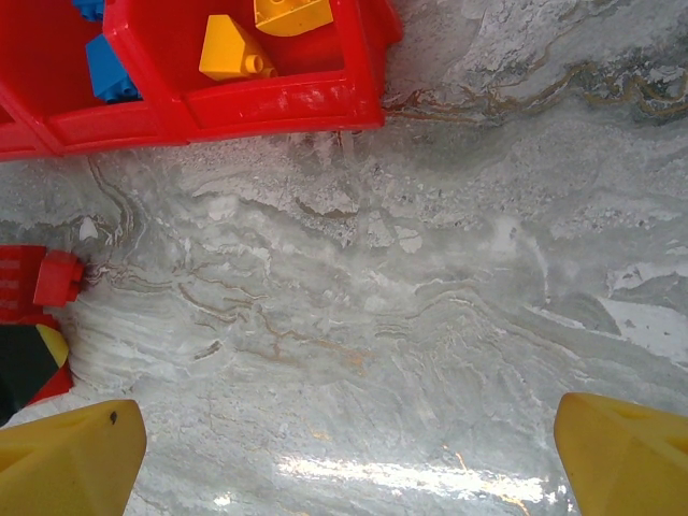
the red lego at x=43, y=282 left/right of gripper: left
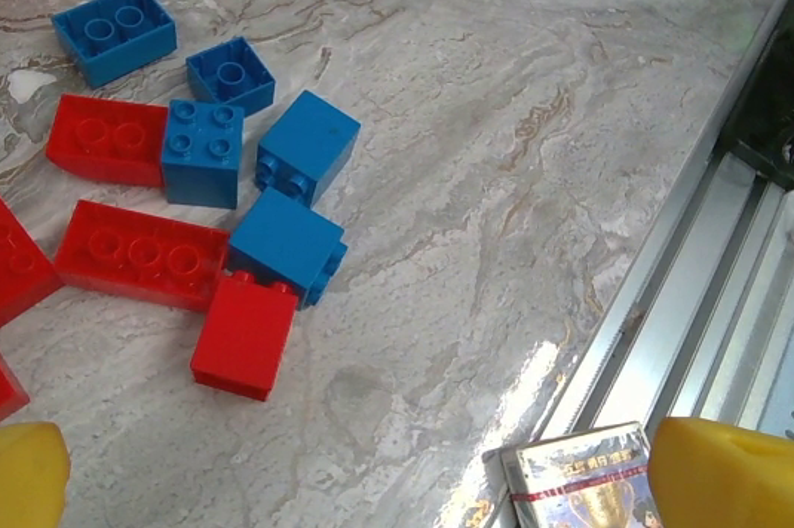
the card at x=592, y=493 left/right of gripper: right
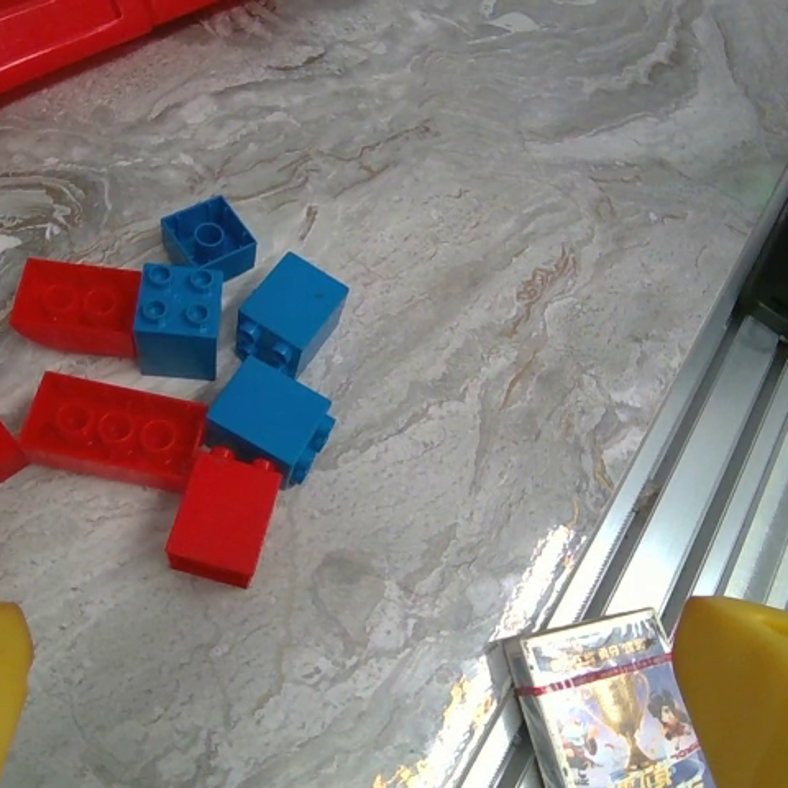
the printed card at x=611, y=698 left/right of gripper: right
